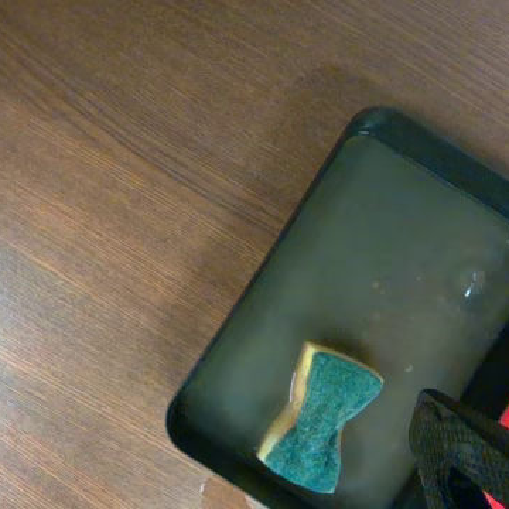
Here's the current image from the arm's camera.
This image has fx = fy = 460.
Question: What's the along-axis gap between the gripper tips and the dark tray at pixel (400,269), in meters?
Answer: 0.230

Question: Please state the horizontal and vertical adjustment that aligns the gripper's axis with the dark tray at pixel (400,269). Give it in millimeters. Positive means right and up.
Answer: (157, -86)

